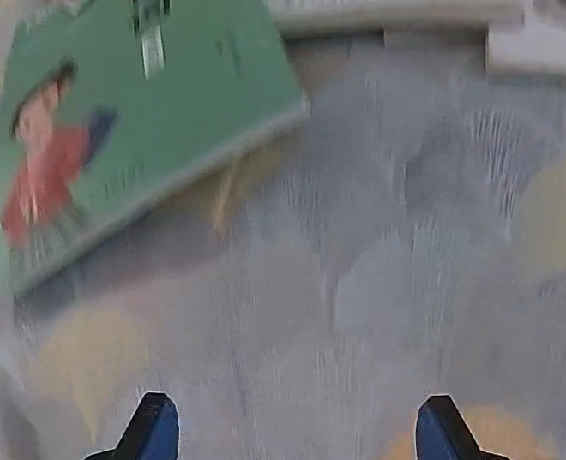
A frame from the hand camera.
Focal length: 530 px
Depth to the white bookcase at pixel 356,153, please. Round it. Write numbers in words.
not in frame
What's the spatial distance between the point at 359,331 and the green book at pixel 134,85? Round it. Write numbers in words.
fourteen centimetres
